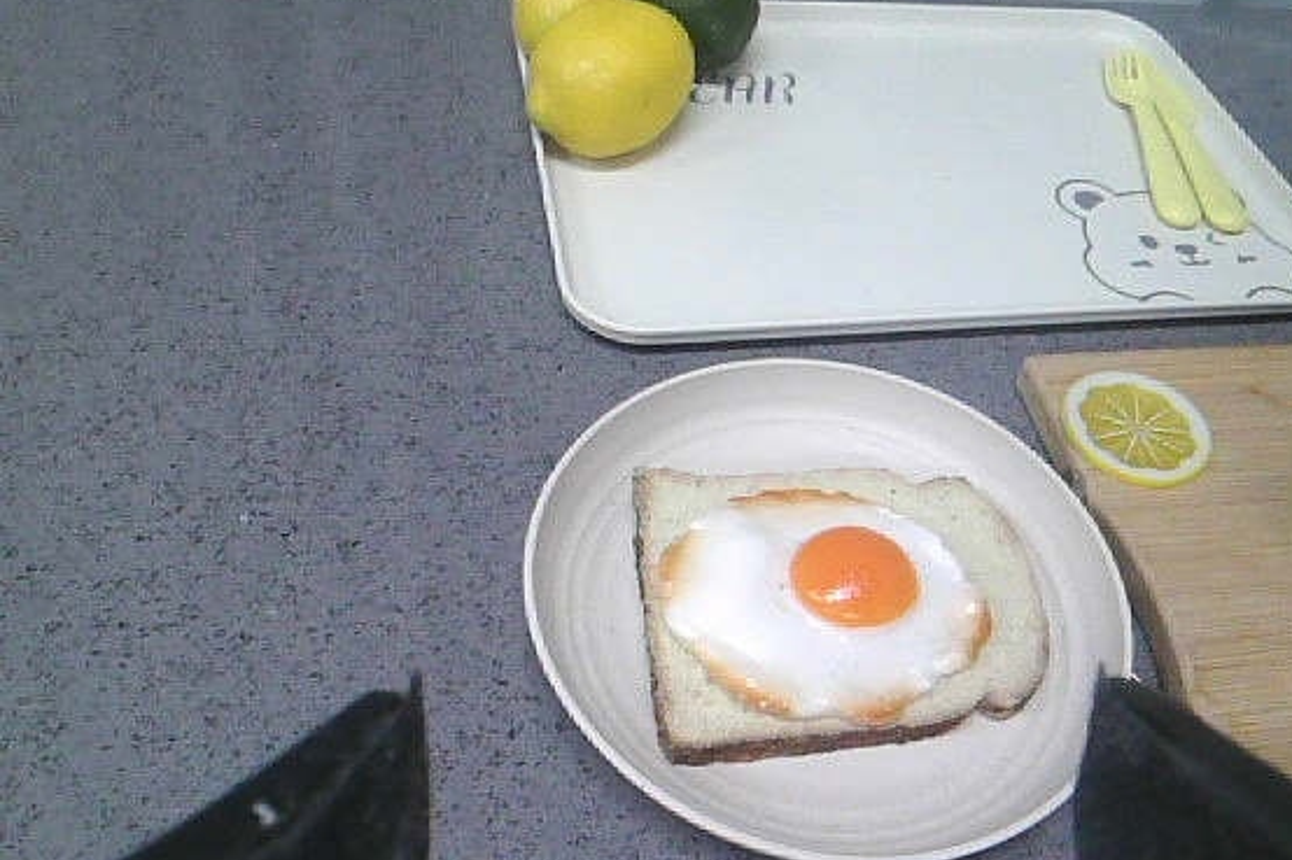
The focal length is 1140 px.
Input: Does the bread measure less than 3.8in from side to side?
[a] Yes
[b] No
Output: [b] No
Input: I'd like to know the distance between the round white plate seen at (929,800) and the bread seen at (707,723).
[a] 2in
[b] 3in
Output: [b] 3in
Input: Of the bread and the white tray seen at (910,164), which is a longer way from the camera?
[a] the bread
[b] the white tray
Output: [b] the white tray
